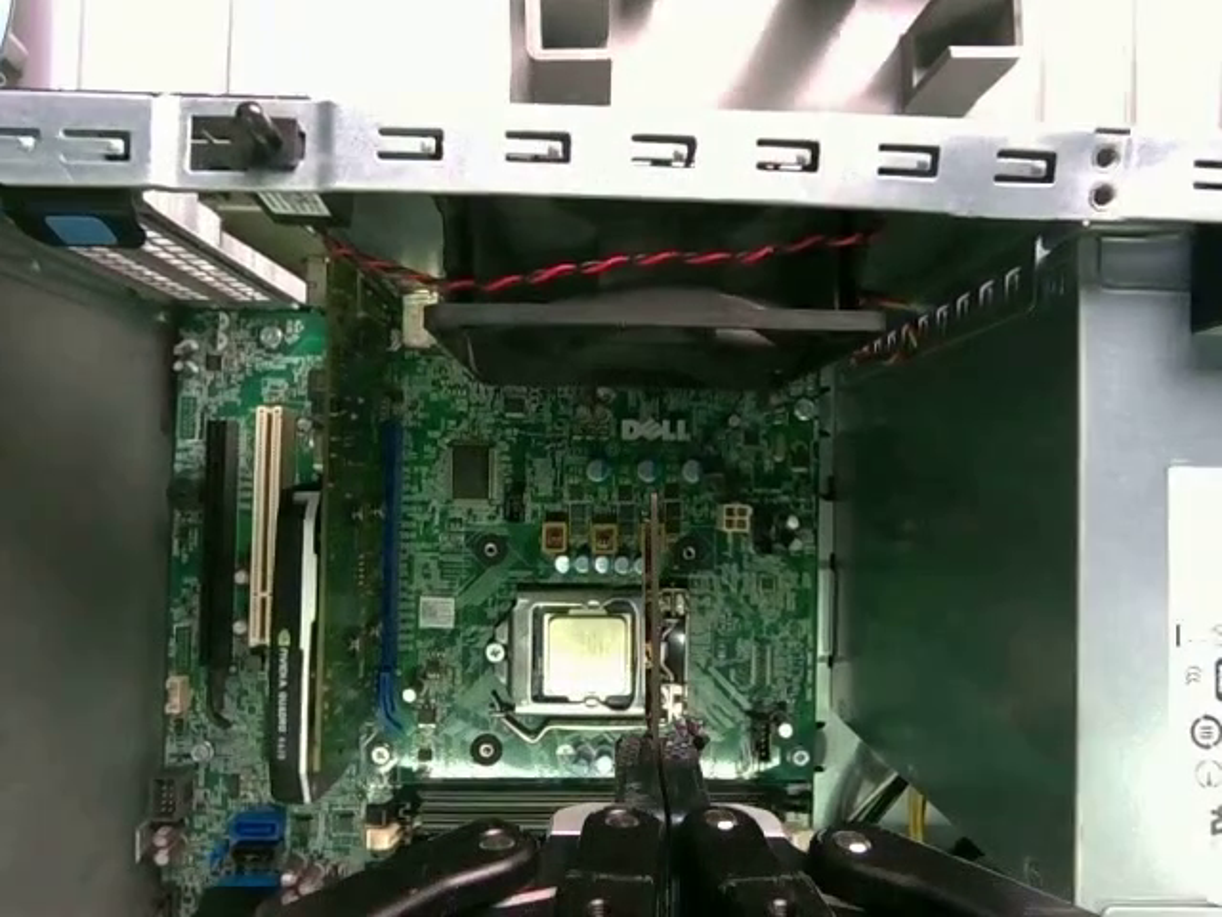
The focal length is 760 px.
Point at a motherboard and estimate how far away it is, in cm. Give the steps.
Position in the image: (422, 631)
Opposite edges: (170, 589), (814, 589)
Size in pixels = 814 - 170 = 644 px
Actual size ≈ 24.2 cm
Depth = focal length × actual size / size in pixels = 760 × 24.2 / 644 = 28.6 cm
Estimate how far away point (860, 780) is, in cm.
29.5
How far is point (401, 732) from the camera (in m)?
0.282
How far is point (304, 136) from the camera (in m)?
0.130
